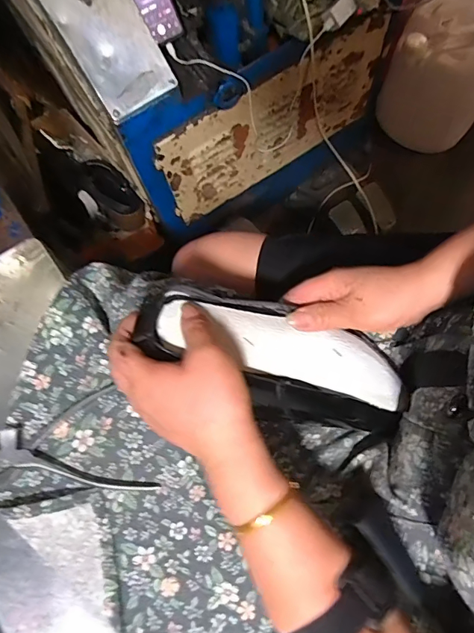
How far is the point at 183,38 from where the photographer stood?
0.787 m

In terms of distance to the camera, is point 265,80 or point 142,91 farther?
point 265,80

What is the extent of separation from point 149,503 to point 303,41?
81.5cm

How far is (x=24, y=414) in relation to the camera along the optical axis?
47.6 cm

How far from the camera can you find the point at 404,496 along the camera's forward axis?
1.053ft

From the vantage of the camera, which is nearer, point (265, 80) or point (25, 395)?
point (25, 395)

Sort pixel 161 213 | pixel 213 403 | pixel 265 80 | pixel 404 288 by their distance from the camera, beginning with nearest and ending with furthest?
1. pixel 213 403
2. pixel 404 288
3. pixel 265 80
4. pixel 161 213

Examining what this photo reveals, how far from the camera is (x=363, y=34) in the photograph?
0.885 metres

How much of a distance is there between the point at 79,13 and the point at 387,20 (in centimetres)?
60.7

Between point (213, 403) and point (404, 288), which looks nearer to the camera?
point (213, 403)

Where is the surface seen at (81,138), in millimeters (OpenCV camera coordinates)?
(-373, -430, 1078)

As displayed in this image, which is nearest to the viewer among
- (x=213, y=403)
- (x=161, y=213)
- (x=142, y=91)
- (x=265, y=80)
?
(x=213, y=403)

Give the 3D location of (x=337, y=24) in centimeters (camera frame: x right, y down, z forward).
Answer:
(18.4, -52.9, 78.4)

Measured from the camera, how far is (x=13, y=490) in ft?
1.505

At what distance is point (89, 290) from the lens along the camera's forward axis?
51.7 cm

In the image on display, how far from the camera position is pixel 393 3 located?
83.6 centimetres

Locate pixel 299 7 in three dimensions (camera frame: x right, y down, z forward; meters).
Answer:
(0.119, -0.578, 0.816)

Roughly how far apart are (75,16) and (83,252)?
40.1cm

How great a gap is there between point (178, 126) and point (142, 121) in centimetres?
7.2

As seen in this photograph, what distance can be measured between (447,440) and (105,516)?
0.331 metres

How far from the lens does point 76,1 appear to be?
2.184ft

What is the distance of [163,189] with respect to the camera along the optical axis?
0.932 m

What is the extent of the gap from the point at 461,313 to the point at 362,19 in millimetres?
731
